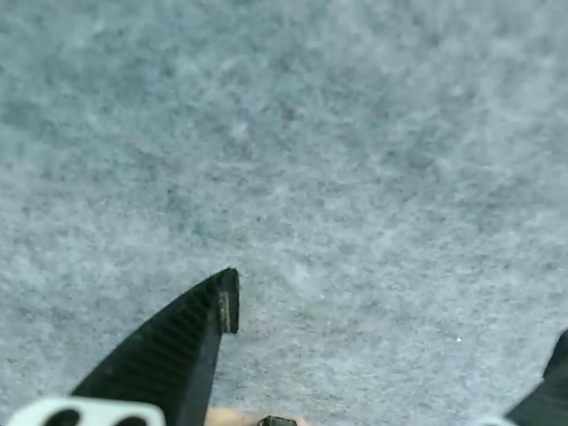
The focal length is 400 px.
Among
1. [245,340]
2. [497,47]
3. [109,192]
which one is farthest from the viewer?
[245,340]

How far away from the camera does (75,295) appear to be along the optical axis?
0.15 meters

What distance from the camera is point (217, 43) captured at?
0.10 m

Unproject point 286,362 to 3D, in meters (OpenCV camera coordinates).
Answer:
(0.003, 0.061, 0.162)

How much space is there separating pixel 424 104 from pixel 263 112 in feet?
0.14

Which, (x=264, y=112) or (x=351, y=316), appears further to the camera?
(x=351, y=316)

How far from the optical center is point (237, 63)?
10.3 centimetres

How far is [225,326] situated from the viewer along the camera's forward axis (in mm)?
117

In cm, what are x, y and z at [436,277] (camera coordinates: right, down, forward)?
(5.3, 2.3, 13.6)

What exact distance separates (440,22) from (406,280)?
80 millimetres

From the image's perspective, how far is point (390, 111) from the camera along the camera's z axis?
0.11 meters

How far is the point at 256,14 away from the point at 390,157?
0.05 meters

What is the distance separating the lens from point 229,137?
0.11m

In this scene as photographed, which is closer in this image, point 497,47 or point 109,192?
point 497,47

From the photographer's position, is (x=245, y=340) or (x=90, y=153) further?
(x=245, y=340)

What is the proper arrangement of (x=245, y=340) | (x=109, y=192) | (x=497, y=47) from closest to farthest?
(x=497, y=47) < (x=109, y=192) < (x=245, y=340)

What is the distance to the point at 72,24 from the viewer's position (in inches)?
3.91

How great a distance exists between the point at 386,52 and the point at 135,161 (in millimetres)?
75

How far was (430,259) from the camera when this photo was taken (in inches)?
5.21

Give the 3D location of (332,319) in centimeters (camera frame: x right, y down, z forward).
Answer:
(2.0, 4.1, 14.9)

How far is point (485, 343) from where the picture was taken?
0.496 feet

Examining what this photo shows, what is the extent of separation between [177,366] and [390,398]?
0.12m

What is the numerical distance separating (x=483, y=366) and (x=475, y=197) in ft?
0.25
